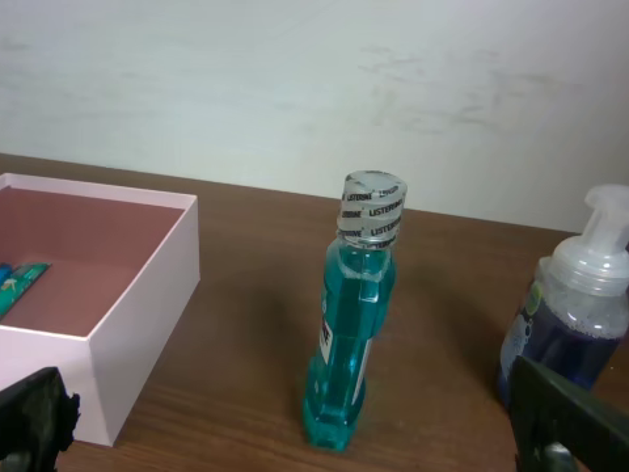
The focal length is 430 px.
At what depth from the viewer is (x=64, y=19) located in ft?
1.82

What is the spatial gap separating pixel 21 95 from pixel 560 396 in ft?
2.52

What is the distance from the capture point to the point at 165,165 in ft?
2.11

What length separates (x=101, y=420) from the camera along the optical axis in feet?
0.77

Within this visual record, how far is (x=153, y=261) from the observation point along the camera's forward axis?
281mm

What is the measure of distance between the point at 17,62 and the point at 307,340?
1.975 feet

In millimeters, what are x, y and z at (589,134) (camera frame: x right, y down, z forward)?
(337, -126, 559)

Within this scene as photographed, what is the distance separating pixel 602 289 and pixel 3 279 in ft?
1.50

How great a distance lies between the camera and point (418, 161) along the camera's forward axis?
59.9cm

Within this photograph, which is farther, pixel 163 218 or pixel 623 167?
pixel 623 167

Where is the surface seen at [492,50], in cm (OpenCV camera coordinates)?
(20.8, -22.0, 52.4)

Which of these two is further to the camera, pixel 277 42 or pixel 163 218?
pixel 277 42

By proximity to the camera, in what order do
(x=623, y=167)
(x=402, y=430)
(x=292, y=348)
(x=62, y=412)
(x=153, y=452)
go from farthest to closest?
(x=623, y=167) → (x=292, y=348) → (x=402, y=430) → (x=153, y=452) → (x=62, y=412)

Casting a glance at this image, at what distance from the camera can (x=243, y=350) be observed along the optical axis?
1.132 feet

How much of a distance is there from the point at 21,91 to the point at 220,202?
0.37m

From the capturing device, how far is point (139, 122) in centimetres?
61.4

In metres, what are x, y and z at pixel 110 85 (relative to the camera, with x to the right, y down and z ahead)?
(-0.298, -0.220, 0.591)

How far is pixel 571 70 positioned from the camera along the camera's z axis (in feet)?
1.73

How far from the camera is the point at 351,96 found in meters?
0.57

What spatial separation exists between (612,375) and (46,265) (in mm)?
519

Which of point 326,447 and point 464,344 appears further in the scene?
point 464,344

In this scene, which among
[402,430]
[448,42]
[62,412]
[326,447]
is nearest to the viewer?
[62,412]

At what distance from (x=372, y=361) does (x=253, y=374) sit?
0.324 feet
